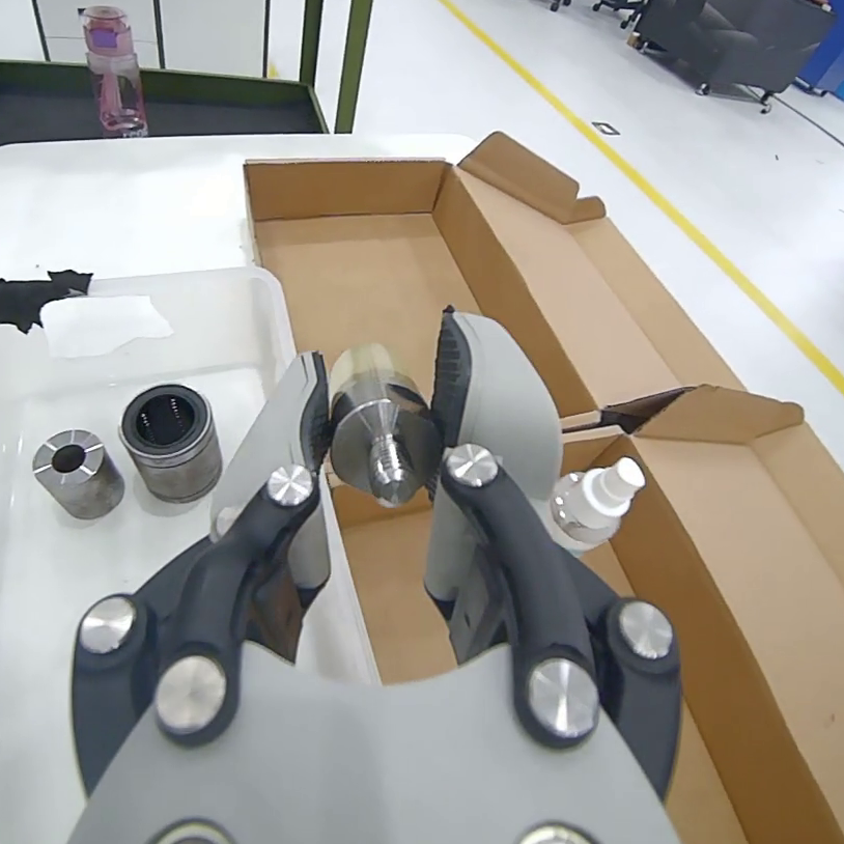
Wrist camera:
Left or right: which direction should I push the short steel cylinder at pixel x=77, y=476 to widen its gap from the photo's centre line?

left

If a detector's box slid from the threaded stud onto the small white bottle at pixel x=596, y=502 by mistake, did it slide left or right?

right

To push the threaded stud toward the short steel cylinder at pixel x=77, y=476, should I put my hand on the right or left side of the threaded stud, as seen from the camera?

right

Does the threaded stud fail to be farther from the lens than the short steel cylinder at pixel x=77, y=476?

yes

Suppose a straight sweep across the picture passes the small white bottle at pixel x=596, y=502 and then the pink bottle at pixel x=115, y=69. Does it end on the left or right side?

left

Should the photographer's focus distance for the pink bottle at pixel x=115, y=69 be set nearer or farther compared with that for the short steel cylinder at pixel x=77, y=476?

farther

